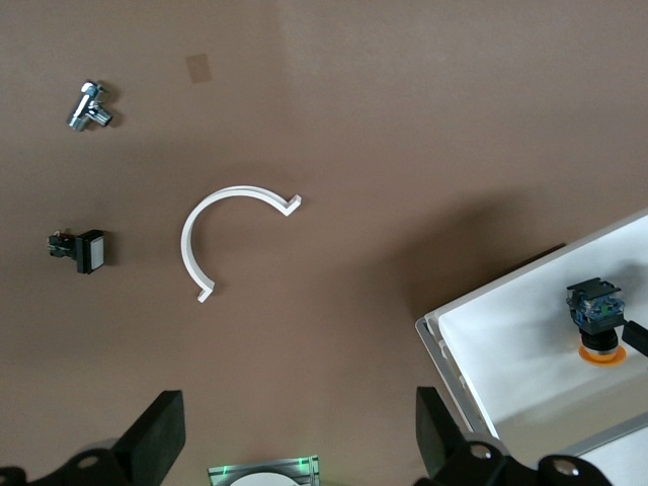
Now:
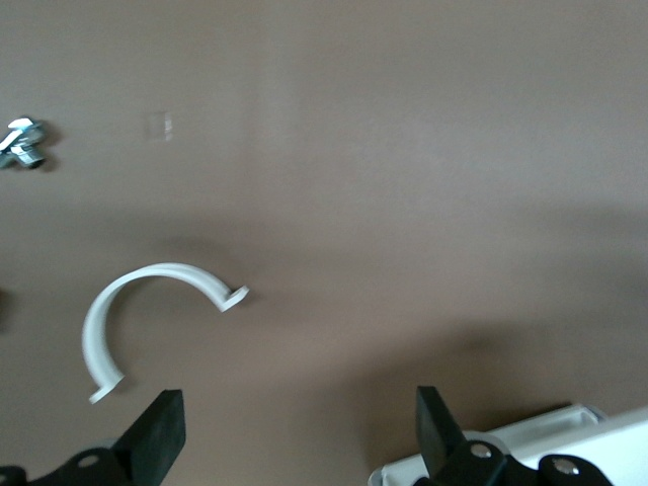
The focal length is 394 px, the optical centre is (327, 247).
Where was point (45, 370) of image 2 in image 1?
[154, 286]
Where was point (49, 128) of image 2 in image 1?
[108, 86]
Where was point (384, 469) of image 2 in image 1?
[426, 315]
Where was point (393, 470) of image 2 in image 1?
[432, 315]
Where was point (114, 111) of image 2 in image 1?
[160, 62]
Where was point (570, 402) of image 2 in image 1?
[565, 243]
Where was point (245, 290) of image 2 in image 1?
[299, 197]
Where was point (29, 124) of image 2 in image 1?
[92, 86]
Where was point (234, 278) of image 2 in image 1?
[288, 189]
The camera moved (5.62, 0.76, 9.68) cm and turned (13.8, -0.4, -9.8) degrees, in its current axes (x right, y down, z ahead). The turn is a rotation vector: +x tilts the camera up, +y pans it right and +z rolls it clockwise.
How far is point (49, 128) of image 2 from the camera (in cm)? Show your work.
Same point in image 1: (108, 86)
Lens distortion: small
Without the rotation = (108, 86) rotated by (-13.8, 0.4, 9.8) degrees = (148, 157)
Disparity in x = 148 - 49 = 99 px
Pixels from centre = 148 - 327 = -179 px
Depth = (focal length * move right - pixels from centre * move ahead) / disparity = (394 * 5.62 - (-179) * 9.68) / 99 = (2214.28 - (-1732.72)) / 99 = 3947 / 99 = 39.9 cm
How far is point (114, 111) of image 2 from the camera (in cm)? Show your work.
Same point in image 1: (160, 62)
Lens distortion: small
Without the rotation = (160, 62) rotated by (-13.8, 0.4, 9.8) degrees = (200, 145)
Disparity in x = 200 - 114 = 86 px
Pixels from centre = 200 - 327 = -127 px
Depth = (focal length * move right - pixels from centre * move ahead) / disparity = (394 * 5.62 - (-127) * 9.68) / 86 = (2214.28 - (-1229.36)) / 86 = 3443.64 / 86 = 40.0 cm
